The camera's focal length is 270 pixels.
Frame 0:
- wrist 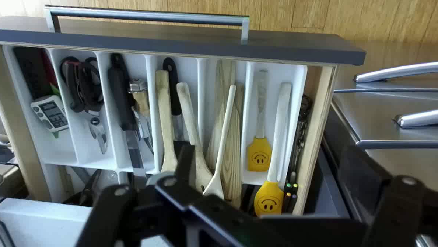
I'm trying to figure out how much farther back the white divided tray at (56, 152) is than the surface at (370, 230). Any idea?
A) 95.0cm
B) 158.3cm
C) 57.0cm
C
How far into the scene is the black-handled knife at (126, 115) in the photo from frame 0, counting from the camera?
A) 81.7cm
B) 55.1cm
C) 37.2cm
B
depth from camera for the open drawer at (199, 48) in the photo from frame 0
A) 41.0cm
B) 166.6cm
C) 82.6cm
A
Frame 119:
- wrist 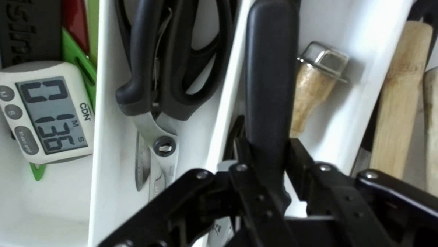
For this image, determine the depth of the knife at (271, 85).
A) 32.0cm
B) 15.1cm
B
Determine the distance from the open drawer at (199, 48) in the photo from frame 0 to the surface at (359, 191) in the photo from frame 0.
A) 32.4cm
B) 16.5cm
A
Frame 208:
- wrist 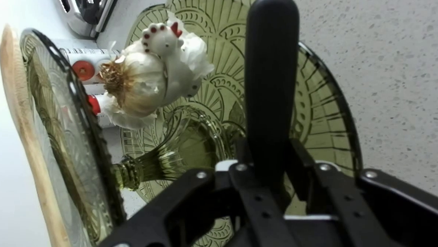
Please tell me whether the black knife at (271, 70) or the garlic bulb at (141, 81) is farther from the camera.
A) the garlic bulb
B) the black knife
A
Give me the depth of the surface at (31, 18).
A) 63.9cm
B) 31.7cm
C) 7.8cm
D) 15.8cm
A
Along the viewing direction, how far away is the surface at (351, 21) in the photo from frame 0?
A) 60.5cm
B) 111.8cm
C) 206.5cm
B
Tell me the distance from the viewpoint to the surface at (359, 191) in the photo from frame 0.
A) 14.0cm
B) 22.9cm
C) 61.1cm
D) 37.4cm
A
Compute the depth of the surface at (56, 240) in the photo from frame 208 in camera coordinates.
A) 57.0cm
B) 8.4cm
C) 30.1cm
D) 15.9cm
D
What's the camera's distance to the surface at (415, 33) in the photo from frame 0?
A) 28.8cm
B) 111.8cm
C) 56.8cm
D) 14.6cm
B
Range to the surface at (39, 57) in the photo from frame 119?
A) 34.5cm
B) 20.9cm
B
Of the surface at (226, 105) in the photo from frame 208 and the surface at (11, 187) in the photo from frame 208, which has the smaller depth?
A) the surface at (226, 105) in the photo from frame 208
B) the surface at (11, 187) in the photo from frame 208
A
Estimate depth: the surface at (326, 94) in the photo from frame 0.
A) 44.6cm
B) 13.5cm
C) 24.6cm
A
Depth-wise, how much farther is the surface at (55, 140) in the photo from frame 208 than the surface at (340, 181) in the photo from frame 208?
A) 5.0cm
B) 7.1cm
B
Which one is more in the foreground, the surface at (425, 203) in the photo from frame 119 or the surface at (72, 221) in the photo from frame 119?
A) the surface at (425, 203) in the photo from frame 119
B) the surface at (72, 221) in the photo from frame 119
A
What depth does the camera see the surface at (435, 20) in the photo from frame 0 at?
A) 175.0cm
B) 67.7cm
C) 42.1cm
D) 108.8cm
D
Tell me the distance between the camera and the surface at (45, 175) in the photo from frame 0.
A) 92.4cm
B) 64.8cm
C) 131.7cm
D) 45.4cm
B
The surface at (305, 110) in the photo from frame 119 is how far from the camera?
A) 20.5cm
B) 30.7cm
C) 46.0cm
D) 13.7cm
A
